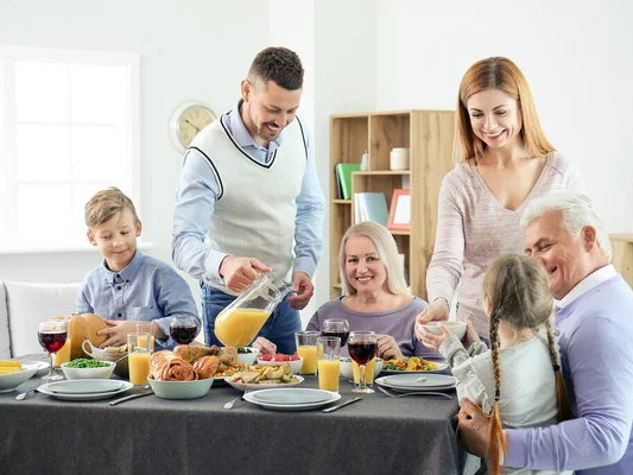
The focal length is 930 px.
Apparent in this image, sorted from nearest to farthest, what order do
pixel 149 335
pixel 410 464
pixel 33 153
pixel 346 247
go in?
pixel 410 464
pixel 149 335
pixel 346 247
pixel 33 153

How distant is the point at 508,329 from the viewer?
79.6 inches

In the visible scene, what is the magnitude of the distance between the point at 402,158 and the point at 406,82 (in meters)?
0.68

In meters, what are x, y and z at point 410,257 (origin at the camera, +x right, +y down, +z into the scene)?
(0.58, 0.12, 5.76)

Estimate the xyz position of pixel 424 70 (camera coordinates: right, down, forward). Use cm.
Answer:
(71, -109, 607)

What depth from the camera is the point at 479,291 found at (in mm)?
2649

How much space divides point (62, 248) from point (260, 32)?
2.14 meters

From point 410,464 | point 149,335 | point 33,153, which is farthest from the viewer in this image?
point 33,153

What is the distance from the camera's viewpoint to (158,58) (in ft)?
21.1

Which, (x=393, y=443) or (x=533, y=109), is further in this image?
(x=533, y=109)

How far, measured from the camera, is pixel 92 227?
311cm

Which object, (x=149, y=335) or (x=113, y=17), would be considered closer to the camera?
(x=149, y=335)

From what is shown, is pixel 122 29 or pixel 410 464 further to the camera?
pixel 122 29

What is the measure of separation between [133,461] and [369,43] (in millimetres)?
4864

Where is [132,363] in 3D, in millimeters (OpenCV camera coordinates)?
(-462, 317, 2338)

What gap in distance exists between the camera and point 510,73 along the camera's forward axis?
255 centimetres

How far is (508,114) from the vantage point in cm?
258

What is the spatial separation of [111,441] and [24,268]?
13.8 feet

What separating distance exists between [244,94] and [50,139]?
12.1 feet

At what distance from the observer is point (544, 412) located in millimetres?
2002

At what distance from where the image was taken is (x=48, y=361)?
106 inches

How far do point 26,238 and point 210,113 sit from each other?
1.52 m

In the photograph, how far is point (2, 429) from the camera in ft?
7.02
